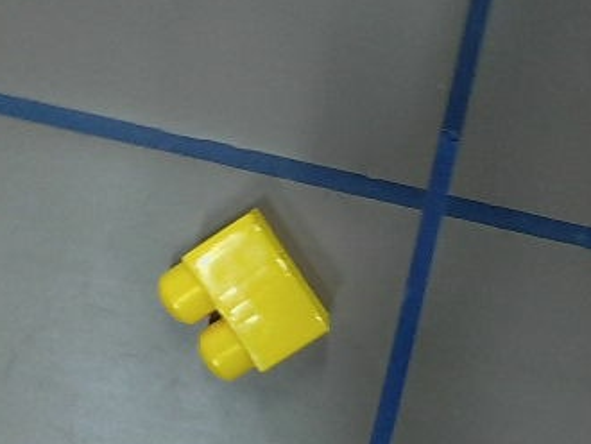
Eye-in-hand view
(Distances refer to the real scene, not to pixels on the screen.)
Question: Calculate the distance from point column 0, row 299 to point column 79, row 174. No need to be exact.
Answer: 3 inches

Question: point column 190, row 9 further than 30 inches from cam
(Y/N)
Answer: N

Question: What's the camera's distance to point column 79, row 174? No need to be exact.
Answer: 16 inches

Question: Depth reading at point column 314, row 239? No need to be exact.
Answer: 16 inches

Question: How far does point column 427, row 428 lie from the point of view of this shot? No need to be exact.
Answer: 16 inches

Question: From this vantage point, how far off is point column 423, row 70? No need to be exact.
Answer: 15 inches

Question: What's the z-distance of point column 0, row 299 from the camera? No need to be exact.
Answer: 16 inches

